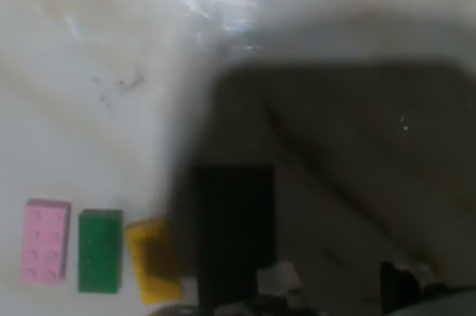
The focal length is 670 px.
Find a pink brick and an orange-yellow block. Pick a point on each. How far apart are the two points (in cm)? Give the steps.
Pink brick: at (45, 213), depth ≈ 26.1 cm
Orange-yellow block: at (147, 234), depth ≈ 26.6 cm
Difference across the image ≈ 4.0 cm
Depth difference = 26.6 - 26.1 = 0.5 cm
Straight-line distance = √(difference across the image² + depth difference²) = √(4.0² + 0.5²) = 4.0 cm
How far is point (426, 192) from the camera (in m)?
0.27
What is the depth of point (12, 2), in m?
0.26
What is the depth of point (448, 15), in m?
0.26
